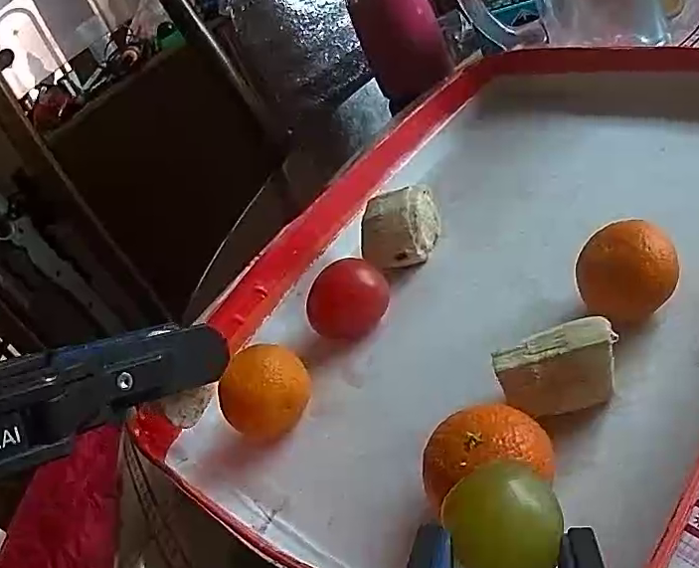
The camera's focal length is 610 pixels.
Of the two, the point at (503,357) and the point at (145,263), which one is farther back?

The more distant is the point at (145,263).

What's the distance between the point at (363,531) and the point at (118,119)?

~43.6 inches

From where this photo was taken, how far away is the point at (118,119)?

Roughly 43.5 inches.

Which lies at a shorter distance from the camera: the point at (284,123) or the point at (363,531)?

The point at (363,531) is the nearer one.

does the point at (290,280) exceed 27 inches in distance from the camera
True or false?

False.

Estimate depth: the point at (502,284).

9.4 inches.

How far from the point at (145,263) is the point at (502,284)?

About 44.0 inches apart.

